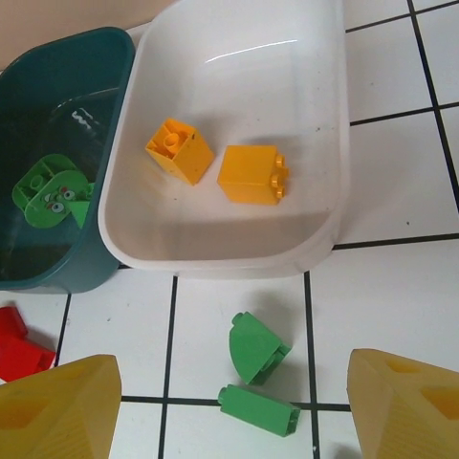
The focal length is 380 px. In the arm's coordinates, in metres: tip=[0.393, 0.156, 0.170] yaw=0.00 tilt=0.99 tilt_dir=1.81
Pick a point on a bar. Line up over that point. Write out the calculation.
Bar: at (259, 410)
Where the gripper would land: (319, 405)
Gap right in the image ≈ -0.029 m
Gap up in the image ≈ -0.003 m
Image right, in the arm's axes = (cos(yaw), sin(yaw)) = (cos(0.00), sin(0.00)) = (1.000, 0.000)
Image up, in the arm's axes = (-sin(yaw), cos(yaw)) = (0.000, 1.000)
Move = gap right × image right + gap up × image up = -0.029 × (1.000, 0.000) + (-0.003) × (0.000, 1.000) = (-0.029, -0.003) m
Target = tip + move = (0.393, 0.156) + (-0.029, -0.003) = (0.364, 0.153) m
Distance to move = √((-0.029)² + (-0.003)²) = 0.029 m
Lined up to begin with (within 0.02 m)? 0.029 ≥ 0.02, so no
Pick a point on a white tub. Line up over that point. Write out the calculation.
White tub: at (243, 86)
Where the gripper would land: (319, 405)
Gap right in the image ≈ -0.032 m
Gap up in the image ≈ 0.262 m
Image right, in the arm's axes = (cos(yaw), sin(yaw)) = (cos(0.00), sin(0.00)) = (1.000, 0.000)
Image up, in the arm's axes = (-sin(yaw), cos(yaw)) = (0.000, 1.000)
Move = gap right × image right + gap up × image up = -0.032 × (1.000, 0.000) + 0.262 × (0.000, 1.000) = (-0.032, 0.262) m
Target = tip + move = (0.393, 0.156) + (-0.032, 0.262) = (0.361, 0.418) m
Distance to move = √((-0.032)² + 0.262²) = 0.264 m
Lined up to begin with (within 0.02 m)? 0.264 ≥ 0.02, so no
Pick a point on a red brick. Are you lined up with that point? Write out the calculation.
Red brick: at (2, 345)
Where the gripper would land: (319, 405)
Gap right in the image ≈ -0.246 m
Gap up in the image ≈ 0.050 m
Image right, in the arm's axes = (cos(yaw), sin(yaw)) = (cos(0.00), sin(0.00)) = (1.000, 0.000)
Image up, in the arm's axes = (-sin(yaw), cos(yaw)) = (0.000, 1.000)
Move = gap right × image right + gap up × image up = -0.246 × (1.000, 0.000) + 0.050 × (0.000, 1.000) = (-0.246, 0.050) m
Target = tip + move = (0.393, 0.156) + (-0.246, 0.050) = (0.147, 0.206) m
Distance to move = √((-0.246)² + 0.050²) = 0.251 m
Lined up (within 0.02 m)? 0.251 ≥ 0.02, so no
